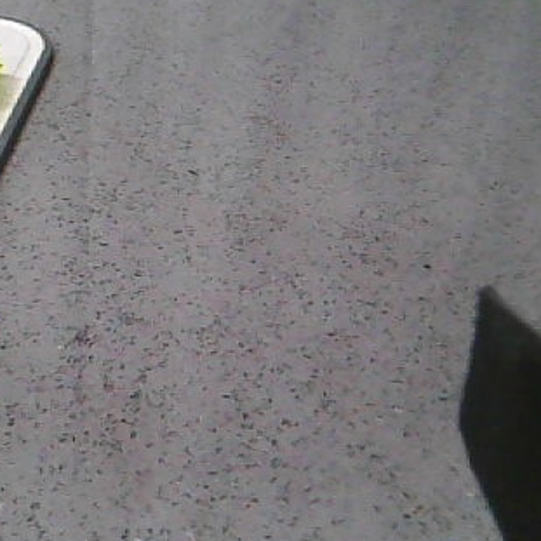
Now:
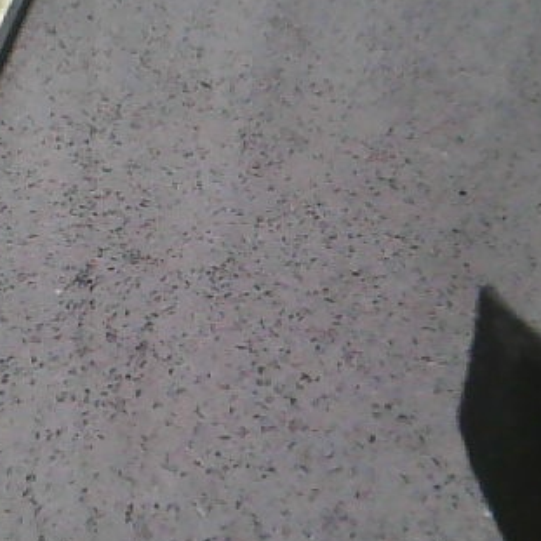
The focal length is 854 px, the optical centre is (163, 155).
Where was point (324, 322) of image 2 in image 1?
[303, 375]
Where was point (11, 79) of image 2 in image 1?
[16, 166]
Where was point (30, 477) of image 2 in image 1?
[34, 505]
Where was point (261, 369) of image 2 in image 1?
[246, 415]
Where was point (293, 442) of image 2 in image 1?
[274, 477]
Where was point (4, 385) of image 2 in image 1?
[10, 427]
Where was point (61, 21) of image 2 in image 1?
[62, 118]
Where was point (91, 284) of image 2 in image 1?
[89, 342]
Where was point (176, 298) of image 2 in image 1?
[167, 354]
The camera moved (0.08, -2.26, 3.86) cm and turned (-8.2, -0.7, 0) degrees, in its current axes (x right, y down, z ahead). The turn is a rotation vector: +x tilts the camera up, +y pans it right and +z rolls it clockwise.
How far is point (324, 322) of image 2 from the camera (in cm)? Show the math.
Match in image 1: (303, 375)
Lens distortion: small
Corrected for the turn = (303, 375) rotated by (8.2, 0.7, 0) degrees = (310, 249)
Disparity in y = 249 - 322 = -73 px
Pixels from centre = 249 - 155 = 94 px
Depth = (focal length * move down - pixels from centre * move ahead) / disparity = (854 * (-2.26) - 94 * 3.86) / (-73) = (-1930.04 - 362.84) / (-73) = -2292.88 / (-73) = 31.4 cm
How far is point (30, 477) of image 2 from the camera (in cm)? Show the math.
Match in image 1: (34, 505)
Lens distortion: small
Corrected for the turn = (34, 505) rotated by (8.2, 0.7, 0) degrees = (50, 369)
Disparity in y = 369 - 477 = -108 px
Pixels from centre = 369 - 155 = 214 px
Depth = (focal length * move down - pixels from centre * move ahead) / disparity = (854 * (-2.26) - 214 * 3.86) / (-108) = (-1930.04 - 826.04) / (-108) = -2756.08 / (-108) = 25.5 cm
